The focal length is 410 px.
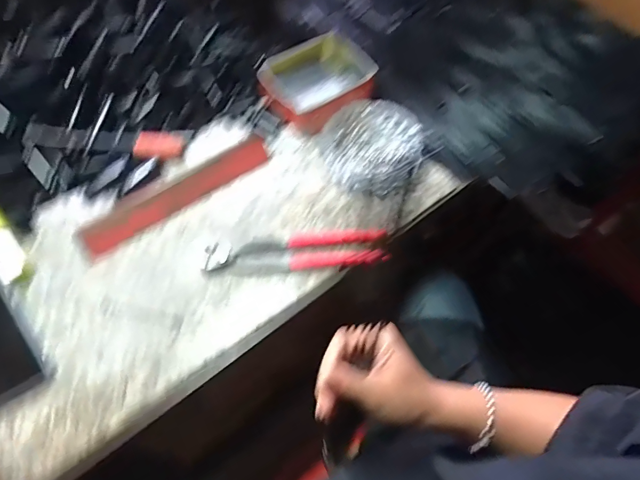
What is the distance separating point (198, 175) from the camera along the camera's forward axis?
0.479 m

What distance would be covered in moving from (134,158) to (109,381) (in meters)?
0.247

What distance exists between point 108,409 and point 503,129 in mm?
541

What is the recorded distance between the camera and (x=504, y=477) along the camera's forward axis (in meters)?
0.284

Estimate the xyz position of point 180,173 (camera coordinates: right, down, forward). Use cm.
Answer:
(-17.3, -8.3, 51.2)

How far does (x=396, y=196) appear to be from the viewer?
1.603ft

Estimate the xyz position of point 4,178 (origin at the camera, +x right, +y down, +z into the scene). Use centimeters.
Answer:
(-34.8, -6.7, 45.5)

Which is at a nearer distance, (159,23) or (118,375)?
(118,375)

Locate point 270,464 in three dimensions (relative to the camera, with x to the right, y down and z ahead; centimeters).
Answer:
(-8.9, 40.7, 74.7)

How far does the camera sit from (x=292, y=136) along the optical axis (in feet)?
1.719

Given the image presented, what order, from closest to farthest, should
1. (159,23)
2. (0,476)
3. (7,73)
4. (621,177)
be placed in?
(0,476) → (7,73) → (159,23) → (621,177)

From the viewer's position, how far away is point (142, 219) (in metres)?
0.462

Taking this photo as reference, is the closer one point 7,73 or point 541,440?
point 541,440

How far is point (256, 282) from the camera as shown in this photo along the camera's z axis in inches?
17.06

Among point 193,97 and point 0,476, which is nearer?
point 0,476

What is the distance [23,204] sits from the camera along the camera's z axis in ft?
1.516

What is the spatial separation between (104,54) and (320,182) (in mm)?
305

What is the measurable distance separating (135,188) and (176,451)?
499 millimetres

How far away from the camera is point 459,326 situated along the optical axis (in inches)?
21.57

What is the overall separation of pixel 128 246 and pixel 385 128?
0.334 m

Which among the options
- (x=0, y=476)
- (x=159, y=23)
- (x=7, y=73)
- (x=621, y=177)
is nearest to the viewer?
(x=0, y=476)

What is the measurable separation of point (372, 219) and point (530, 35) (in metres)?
0.404

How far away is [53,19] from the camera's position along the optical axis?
50.2cm
